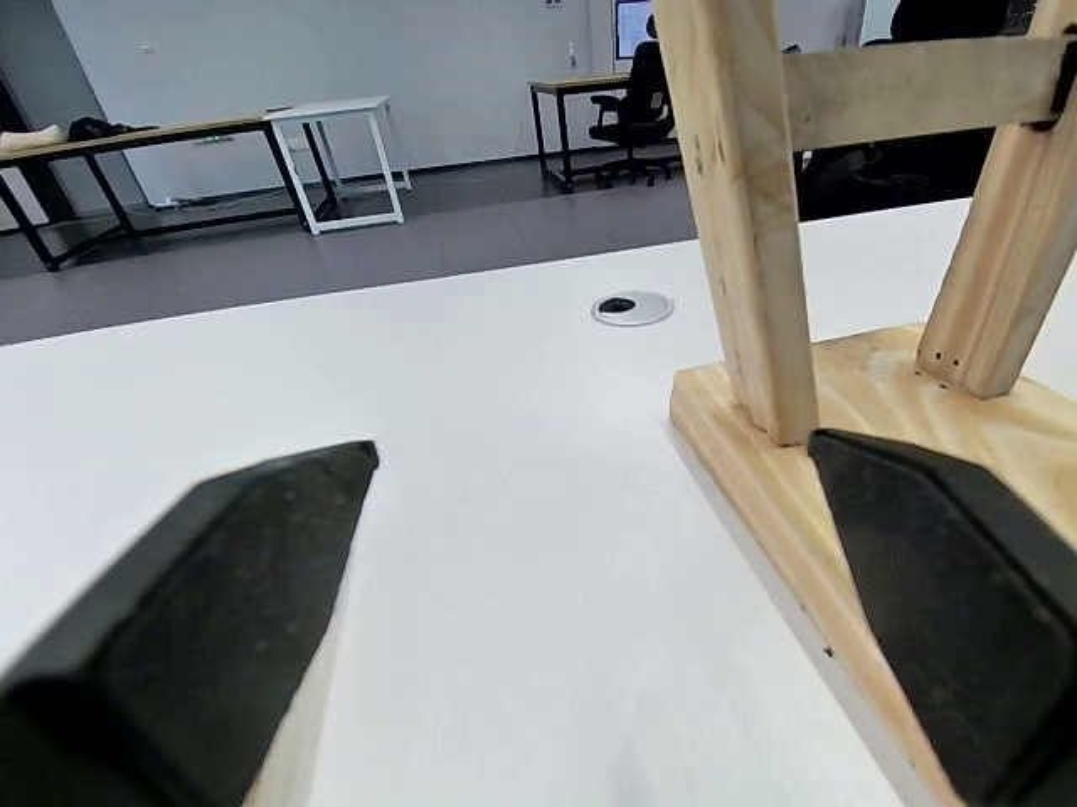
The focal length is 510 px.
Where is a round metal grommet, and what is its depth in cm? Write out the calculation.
Position in the image: (633, 310)
Edge pixels: (593, 309), (673, 309)
Apparent span = 673 - 593 = 80 px
True span ≈ 6.1 cm
Distance from the camera = focal length × true span / apparent span = 510 × 6.1 / 80 = 38.9 cm
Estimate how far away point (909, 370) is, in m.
0.247
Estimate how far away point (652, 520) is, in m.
0.217
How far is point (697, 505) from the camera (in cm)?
22.2
